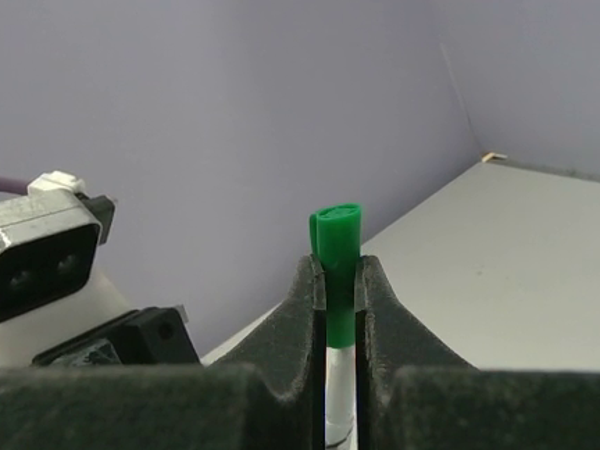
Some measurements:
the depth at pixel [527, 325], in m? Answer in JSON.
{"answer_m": 0.538}

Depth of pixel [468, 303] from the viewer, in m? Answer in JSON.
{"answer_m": 0.610}

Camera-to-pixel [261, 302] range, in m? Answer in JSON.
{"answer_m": 0.841}

